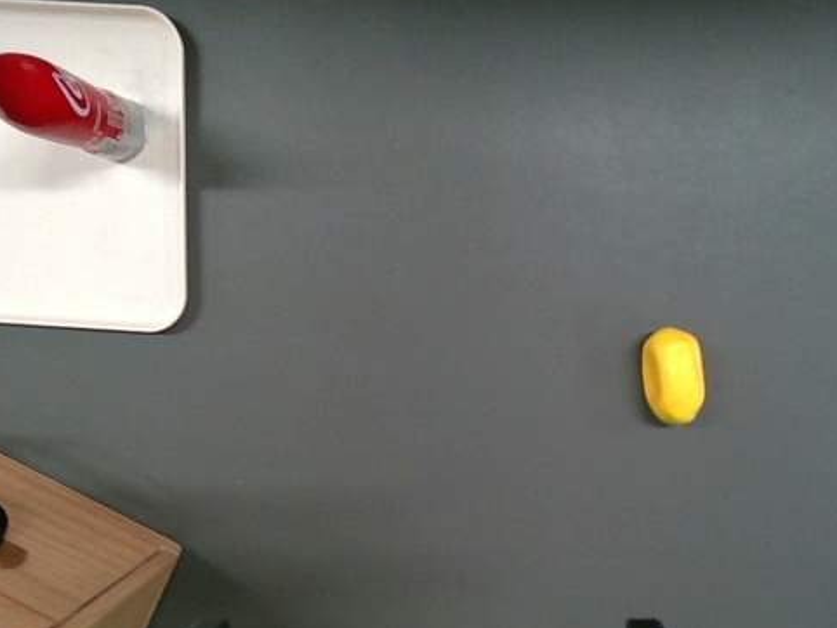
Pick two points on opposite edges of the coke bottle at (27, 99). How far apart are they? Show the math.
Real size ≈ 5.0 cm
Opposite edges: (14, 127), (46, 61)
Size in pixels = √((46 - 14)² + (127 - 61)²) = 73 px
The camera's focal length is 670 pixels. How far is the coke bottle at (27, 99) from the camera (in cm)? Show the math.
Distance from the camera = focal length × real size / size in pixels = 670 × 5.0 / 73 = 45.9 cm
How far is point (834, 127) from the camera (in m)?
0.548
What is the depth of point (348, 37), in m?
0.548
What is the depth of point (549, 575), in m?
0.625
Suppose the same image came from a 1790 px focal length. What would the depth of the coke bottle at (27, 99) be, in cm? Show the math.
Distance from the camera = focal length × real size / size in pixels = 1790 × 5.0 / 73 = 122.6 cm
